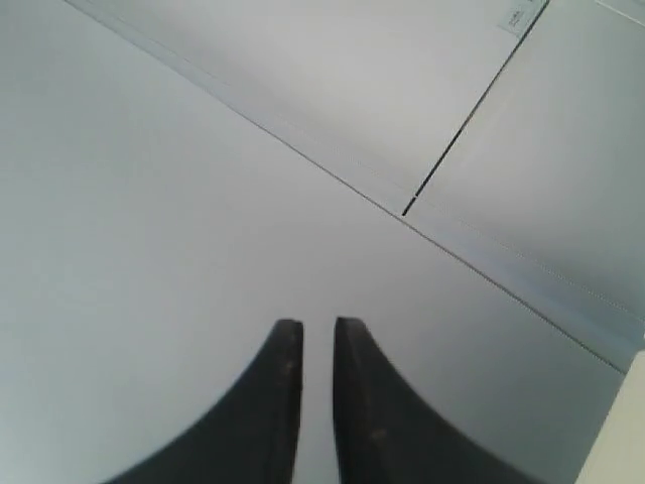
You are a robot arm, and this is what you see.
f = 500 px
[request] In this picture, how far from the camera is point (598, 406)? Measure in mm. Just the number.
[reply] 965
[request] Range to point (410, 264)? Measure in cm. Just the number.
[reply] 106
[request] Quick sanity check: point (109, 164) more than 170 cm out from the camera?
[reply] No.
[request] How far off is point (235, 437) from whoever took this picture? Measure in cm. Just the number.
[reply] 7
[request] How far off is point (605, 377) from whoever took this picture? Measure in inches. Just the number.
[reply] 39
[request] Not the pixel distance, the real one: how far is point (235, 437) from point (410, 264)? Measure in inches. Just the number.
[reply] 40
